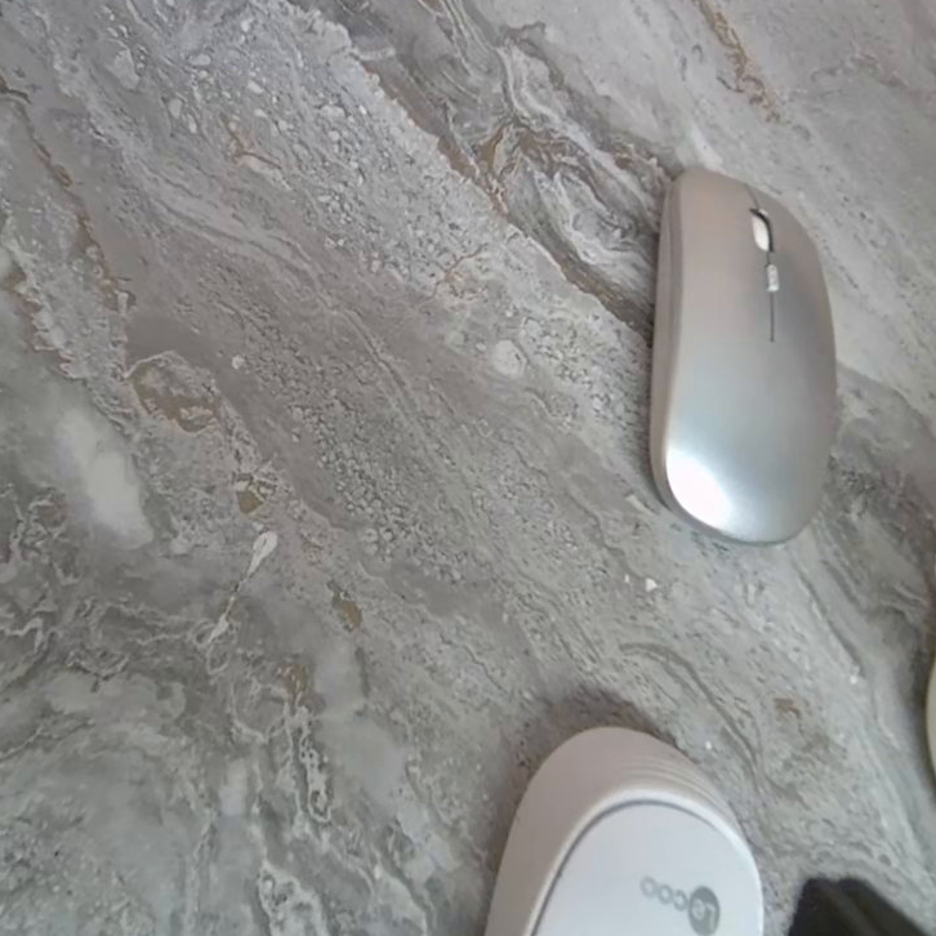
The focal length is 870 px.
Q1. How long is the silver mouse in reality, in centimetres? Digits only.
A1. 10

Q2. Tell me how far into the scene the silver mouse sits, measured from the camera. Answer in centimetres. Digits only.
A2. 24

